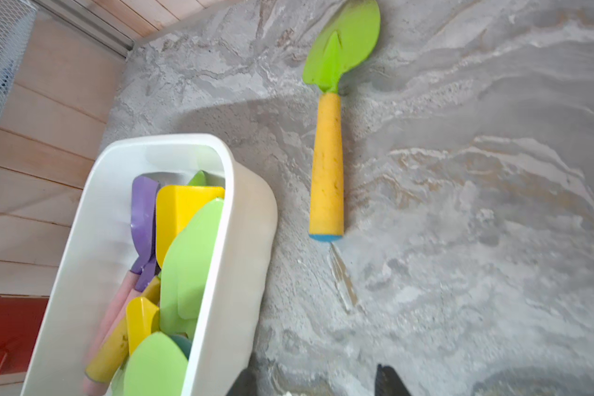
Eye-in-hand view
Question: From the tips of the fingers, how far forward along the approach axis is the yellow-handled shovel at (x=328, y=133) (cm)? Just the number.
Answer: 16.1

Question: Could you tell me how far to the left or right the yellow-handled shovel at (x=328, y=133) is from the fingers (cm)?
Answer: right 0.4

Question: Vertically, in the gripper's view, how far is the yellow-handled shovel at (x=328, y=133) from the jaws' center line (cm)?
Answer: up 3.1

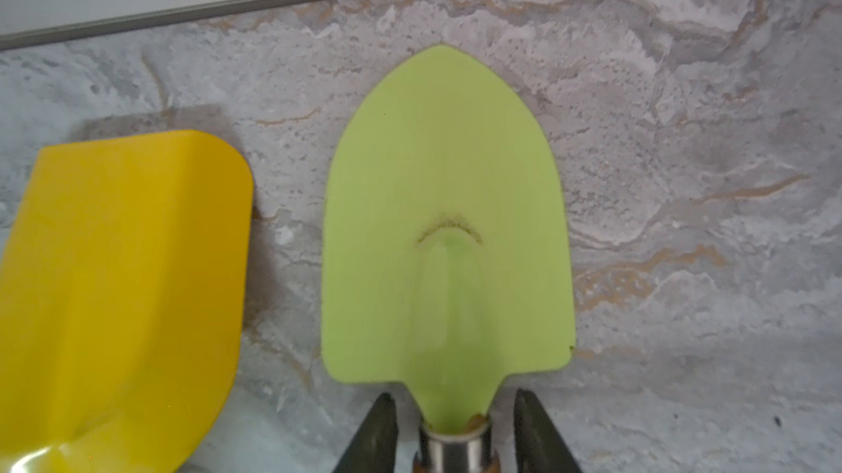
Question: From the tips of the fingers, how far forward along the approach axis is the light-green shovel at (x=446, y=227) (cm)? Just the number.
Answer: 2.3

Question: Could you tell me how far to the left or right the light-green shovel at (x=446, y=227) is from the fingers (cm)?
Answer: left 0.4

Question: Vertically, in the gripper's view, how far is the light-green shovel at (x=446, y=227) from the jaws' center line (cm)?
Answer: up 4.1

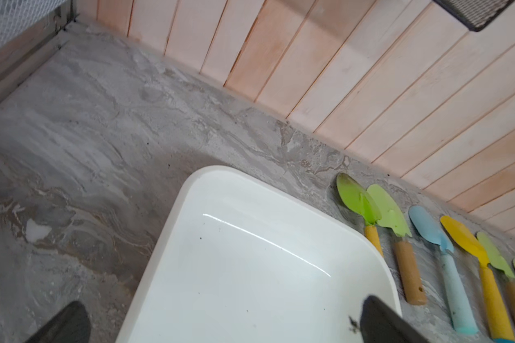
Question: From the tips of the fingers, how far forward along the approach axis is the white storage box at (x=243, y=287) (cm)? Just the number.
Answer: 13.5

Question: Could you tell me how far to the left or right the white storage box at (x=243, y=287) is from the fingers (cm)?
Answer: right 2.0

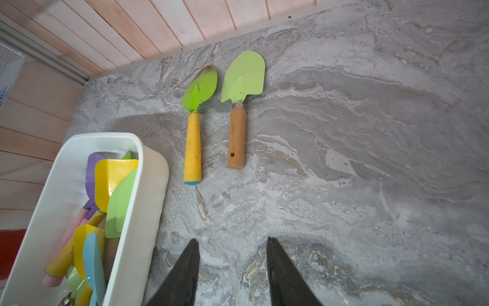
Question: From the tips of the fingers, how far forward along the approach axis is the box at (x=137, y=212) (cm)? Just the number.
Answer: 9.5

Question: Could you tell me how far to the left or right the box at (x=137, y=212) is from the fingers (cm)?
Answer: left 12.2

